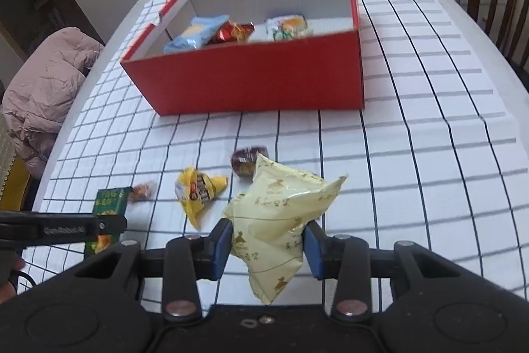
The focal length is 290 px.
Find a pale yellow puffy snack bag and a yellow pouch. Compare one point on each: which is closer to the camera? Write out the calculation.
Pale yellow puffy snack bag: pixel (270, 215), depth ≈ 12.9 cm
Yellow pouch: pixel (196, 189), depth ≈ 28.2 cm
Depths: 12.9 < 28.2
Closer: pale yellow puffy snack bag
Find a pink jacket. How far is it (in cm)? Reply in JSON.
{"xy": [39, 98], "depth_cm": 84.4}
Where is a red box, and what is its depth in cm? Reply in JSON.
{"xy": [316, 71], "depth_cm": 27.7}
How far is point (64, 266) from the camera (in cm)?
30.3
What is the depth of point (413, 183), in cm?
25.5
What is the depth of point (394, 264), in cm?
8.5
